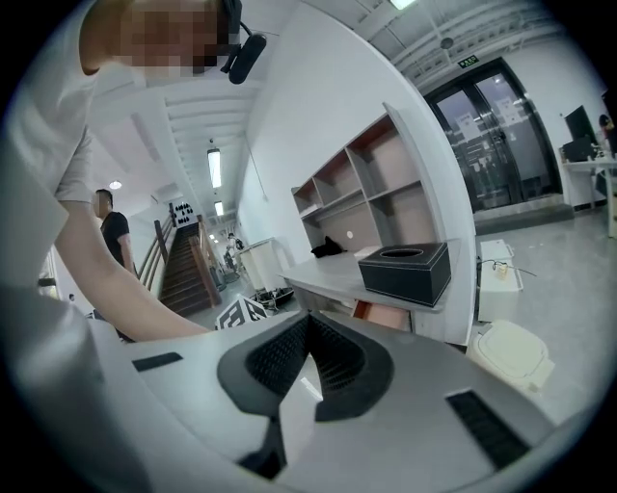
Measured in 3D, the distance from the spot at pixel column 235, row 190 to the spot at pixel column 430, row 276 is 458.8 cm.
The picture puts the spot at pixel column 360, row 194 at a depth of 78.8 cm.
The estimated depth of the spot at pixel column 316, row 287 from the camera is 61.7 cm.
